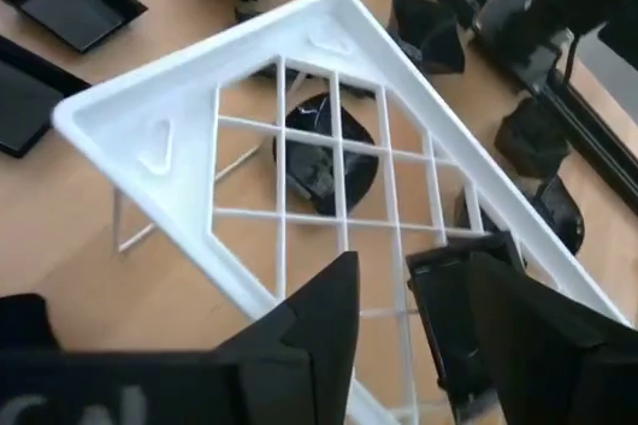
Work out how far the gripper fingertips are from the black plate @ [84, 16].

Distance from the fingertips to the black plate @ [84, 16]: 0.295 metres.

